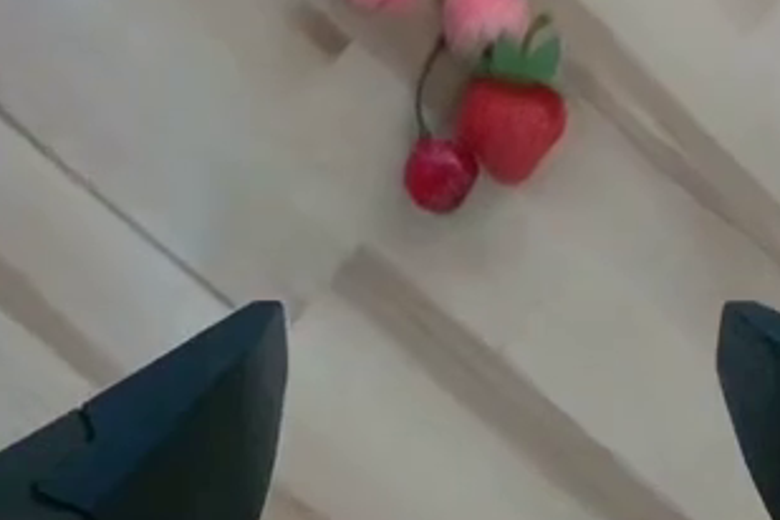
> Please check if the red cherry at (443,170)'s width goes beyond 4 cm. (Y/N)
N
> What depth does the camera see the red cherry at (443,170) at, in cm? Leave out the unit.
24.3
